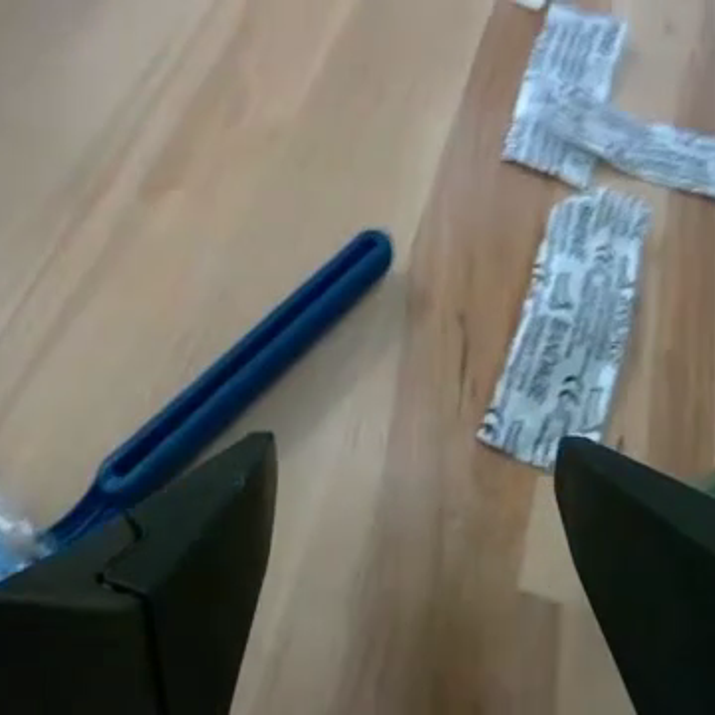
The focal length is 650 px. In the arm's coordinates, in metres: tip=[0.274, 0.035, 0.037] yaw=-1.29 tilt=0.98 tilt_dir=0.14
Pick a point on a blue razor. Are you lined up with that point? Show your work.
Blue razor: pixel (243, 368)
Going straight down, the gripper lands at: (377, 542)
Offset right in the picture ≈ -0.032 m
Offset up in the picture ≈ 0.031 m
Picture right, in the arm's axes = (cos(yaw), sin(yaw)) = (cos(-1.29), sin(-1.29)) = (0.277, -0.961)
Picture up, in the arm's axes = (-sin(yaw), cos(yaw)) = (0.961, 0.277)
Move = offset right × picture right + offset up × picture up = -0.032 × (0.277, -0.961) + 0.031 × (0.961, 0.277) = (0.021, 0.039) m
New position = tip + move = (0.274, 0.035) + (0.021, 0.039) = (0.295, 0.074) m
Length of the move = √(0.021² + 0.039²) = 0.044 m
Lined up (within 0.02 m)? 0.044 ≥ 0.02, so no
